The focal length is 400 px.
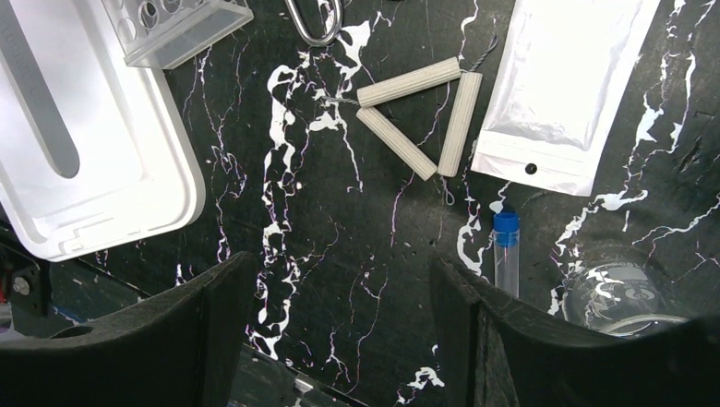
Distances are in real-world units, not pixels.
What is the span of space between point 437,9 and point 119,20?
18.6 centimetres

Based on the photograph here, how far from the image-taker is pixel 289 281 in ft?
0.94

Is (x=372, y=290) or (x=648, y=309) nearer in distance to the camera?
(x=648, y=309)

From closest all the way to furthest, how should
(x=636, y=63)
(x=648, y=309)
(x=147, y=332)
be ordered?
(x=147, y=332) → (x=648, y=309) → (x=636, y=63)

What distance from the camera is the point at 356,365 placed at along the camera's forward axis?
11.22 inches

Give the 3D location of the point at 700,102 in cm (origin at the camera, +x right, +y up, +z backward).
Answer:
(15.4, 4.5, -18.0)

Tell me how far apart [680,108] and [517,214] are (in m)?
0.09

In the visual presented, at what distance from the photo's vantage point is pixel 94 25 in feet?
0.88

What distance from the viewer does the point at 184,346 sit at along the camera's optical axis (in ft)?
0.29

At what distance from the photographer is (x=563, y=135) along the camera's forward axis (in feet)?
0.65

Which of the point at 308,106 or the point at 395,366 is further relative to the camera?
the point at 395,366

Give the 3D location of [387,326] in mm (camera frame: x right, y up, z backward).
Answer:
(18, -83, -268)

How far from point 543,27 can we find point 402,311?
0.589ft

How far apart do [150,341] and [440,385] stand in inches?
9.20

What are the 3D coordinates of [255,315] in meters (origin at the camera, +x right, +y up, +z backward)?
(-0.081, -0.086, -0.305)

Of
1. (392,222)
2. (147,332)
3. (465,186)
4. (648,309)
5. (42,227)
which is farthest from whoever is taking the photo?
(42,227)

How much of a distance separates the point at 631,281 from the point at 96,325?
0.656ft

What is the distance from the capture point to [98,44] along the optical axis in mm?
270

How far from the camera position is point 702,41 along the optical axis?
17.4 centimetres

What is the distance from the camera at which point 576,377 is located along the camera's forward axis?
0.05 metres

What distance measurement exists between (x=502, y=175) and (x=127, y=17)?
0.23 meters

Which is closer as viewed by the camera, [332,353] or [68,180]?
[332,353]

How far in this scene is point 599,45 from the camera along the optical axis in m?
0.18
